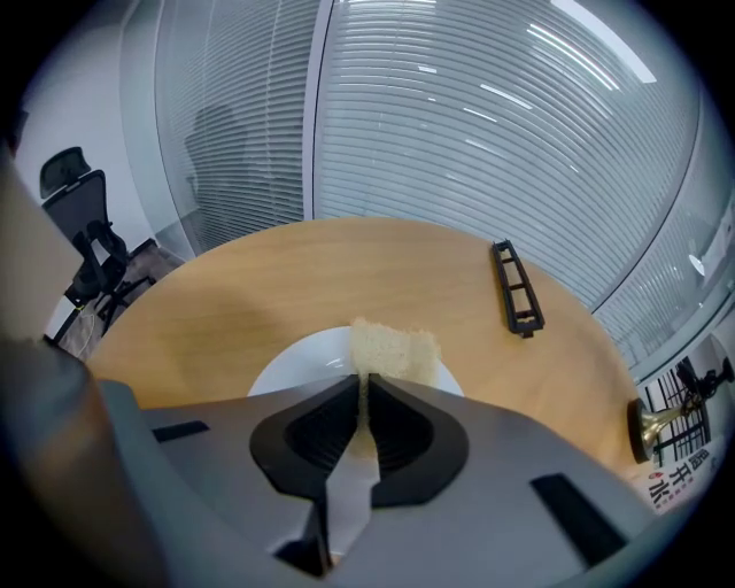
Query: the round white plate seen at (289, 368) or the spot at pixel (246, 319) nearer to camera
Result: round white plate seen at (289, 368)
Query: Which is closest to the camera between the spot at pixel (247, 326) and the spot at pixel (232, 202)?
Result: spot at pixel (247, 326)
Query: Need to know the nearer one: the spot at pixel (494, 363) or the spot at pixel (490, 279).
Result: spot at pixel (494, 363)
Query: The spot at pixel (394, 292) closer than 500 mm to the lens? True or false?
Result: true
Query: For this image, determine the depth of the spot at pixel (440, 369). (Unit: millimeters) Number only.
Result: 136
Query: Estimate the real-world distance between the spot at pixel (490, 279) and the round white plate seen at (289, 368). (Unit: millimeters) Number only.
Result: 297
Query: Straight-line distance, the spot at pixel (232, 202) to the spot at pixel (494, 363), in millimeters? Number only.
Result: 965
